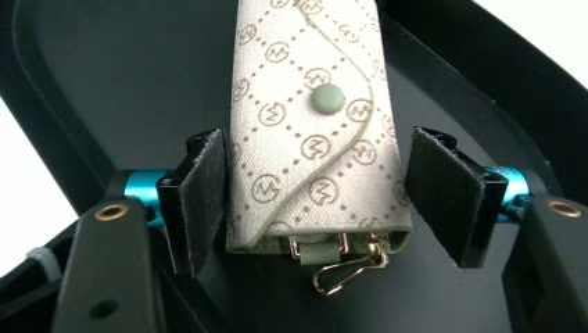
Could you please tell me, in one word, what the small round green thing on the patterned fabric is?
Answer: Button
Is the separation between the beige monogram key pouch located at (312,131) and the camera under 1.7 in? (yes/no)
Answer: no
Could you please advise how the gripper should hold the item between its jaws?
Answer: Please grip it gently by its sides so that the fabric isn't crushed or scuffed.
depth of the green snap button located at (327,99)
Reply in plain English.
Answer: Close to 3.4 in.
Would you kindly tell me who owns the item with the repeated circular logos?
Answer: I'm sorry, but I can't tell who owns it from this photo.
